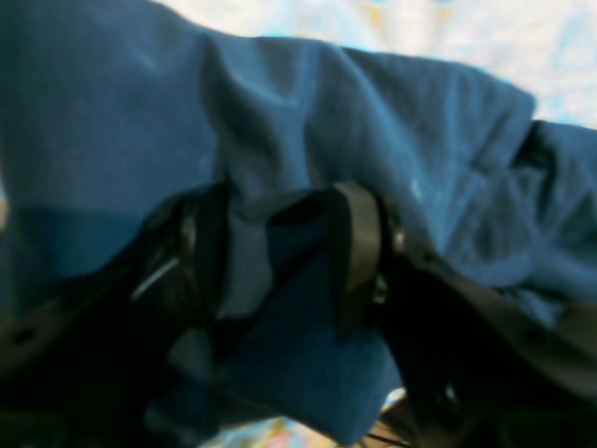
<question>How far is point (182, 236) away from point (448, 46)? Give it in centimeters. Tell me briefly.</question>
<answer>Straight-line distance, point (182, 236) to point (448, 46): 16.7 cm.</answer>
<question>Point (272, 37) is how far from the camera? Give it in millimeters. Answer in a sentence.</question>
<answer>From the viewpoint of this photo, point (272, 37) is 122 mm away.</answer>
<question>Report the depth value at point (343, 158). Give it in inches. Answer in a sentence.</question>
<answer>From the viewpoint of this photo, point (343, 158) is 5.0 in away.</answer>
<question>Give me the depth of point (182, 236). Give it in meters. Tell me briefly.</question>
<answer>Point (182, 236) sits 0.083 m from the camera.</answer>
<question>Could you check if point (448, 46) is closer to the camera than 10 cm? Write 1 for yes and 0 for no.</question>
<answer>0</answer>
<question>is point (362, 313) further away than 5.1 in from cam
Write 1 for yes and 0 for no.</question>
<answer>0</answer>
